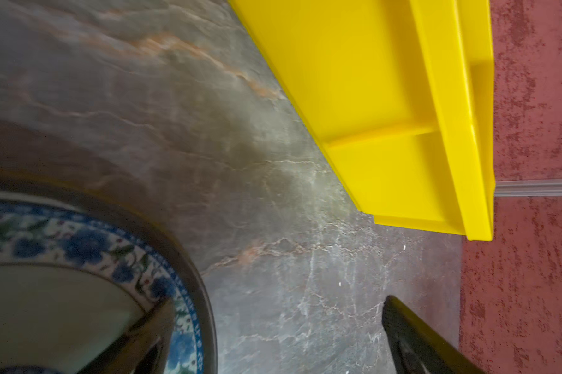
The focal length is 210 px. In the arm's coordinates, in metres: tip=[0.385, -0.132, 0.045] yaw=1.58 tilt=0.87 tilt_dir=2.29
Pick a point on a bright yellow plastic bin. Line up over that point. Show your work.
Bright yellow plastic bin: at (382, 68)
Going straight down, the gripper lands at: (231, 285)
Gap right in the image ≈ 0.043 m
Gap up in the image ≈ 0.107 m
Image right, in the arm's axes = (cos(yaw), sin(yaw)) = (cos(1.58), sin(1.58)) = (-0.009, 1.000)
Image up, in the arm's axes = (-sin(yaw), cos(yaw)) = (-1.000, -0.009)
Move = gap right · image right + gap up · image up = 0.043 · (-0.009, 1.000) + 0.107 · (-1.000, -0.009) = (-0.107, 0.042) m
Goal = tip + move = (0.385, -0.132) + (-0.107, 0.042) = (0.278, -0.090) m
Length of the move = √((-0.107)² + 0.042²) = 0.115 m
Lined up already (within 0.02 m)? 0.115 ≥ 0.02, so no
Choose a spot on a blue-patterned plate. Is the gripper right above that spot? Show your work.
Blue-patterned plate: at (31, 234)
Going straight down, the gripper lands at: (231, 285)
Gap right in the image ≈ -0.076 m
Gap up in the image ≈ 0.036 m
Image right, in the arm's axes = (cos(yaw), sin(yaw)) = (cos(1.58), sin(1.58)) = (-0.009, 1.000)
Image up, in the arm's axes = (-sin(yaw), cos(yaw)) = (-1.000, -0.009)
Move = gap right · image right + gap up · image up = -0.076 · (-0.009, 1.000) + 0.036 · (-1.000, -0.009) = (-0.035, -0.076) m
Goal = tip + move = (0.385, -0.132) + (-0.035, -0.076) = (0.350, -0.208) m
Length of the move = √((-0.035)² + (-0.076)²) = 0.084 m
Lined up (within 0.02 m)? 0.084 ≥ 0.02, so no
